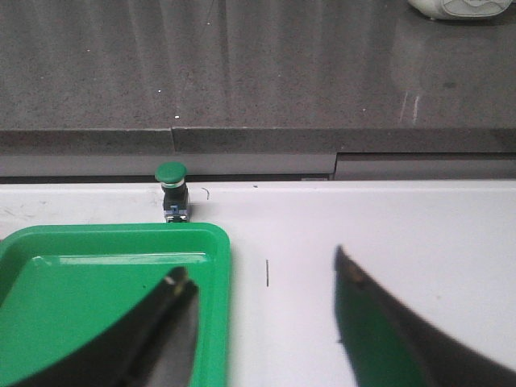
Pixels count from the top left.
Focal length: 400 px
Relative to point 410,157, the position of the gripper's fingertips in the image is lower.
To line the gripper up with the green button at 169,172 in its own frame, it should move 0.109 m left and 0.084 m down.
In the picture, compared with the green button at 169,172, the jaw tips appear lower.
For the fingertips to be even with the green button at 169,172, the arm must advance 0.355 m.
